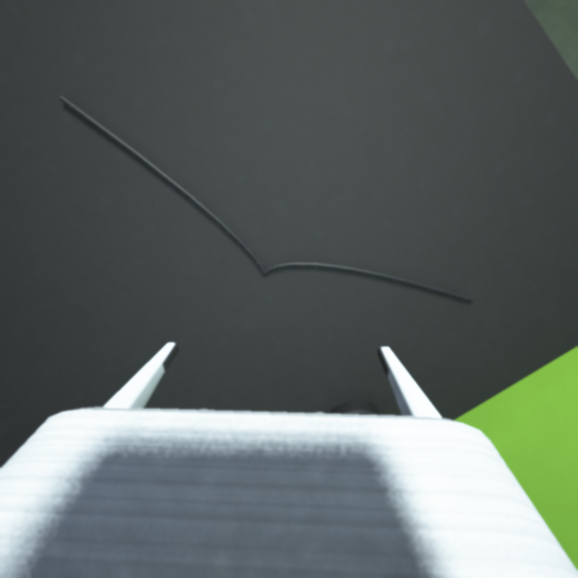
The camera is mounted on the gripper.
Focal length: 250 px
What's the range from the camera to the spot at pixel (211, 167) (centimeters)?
23.3 cm.
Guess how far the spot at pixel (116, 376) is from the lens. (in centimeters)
36.6 cm.
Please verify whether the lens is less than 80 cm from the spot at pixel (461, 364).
Yes.
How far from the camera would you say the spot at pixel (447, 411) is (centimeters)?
39.8 cm.
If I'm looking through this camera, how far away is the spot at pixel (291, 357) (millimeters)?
346 mm.
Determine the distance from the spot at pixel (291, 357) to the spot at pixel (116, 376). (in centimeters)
26.4 cm.
